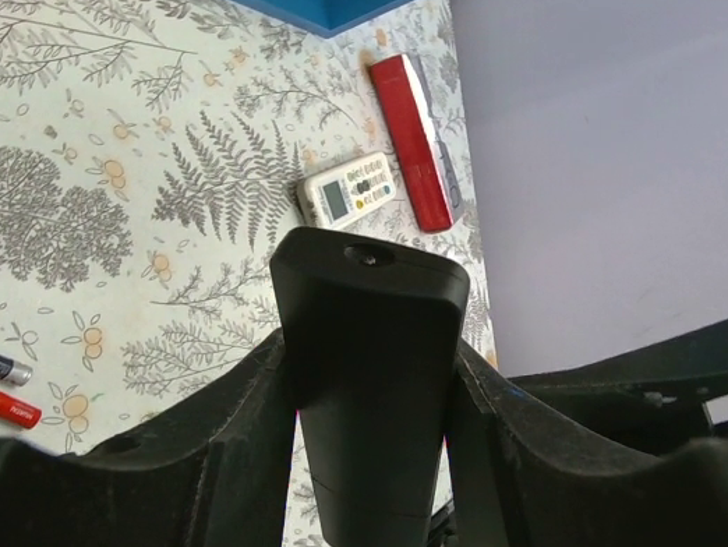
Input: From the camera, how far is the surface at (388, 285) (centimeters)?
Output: About 9.9 centimeters
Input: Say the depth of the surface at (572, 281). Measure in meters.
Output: About 0.746 meters
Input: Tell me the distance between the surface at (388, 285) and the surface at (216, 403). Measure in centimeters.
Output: About 3.6 centimeters
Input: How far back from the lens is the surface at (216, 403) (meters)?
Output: About 0.093 meters
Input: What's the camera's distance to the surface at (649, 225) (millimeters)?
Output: About 690 millimeters
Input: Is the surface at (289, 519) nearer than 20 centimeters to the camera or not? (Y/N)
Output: N
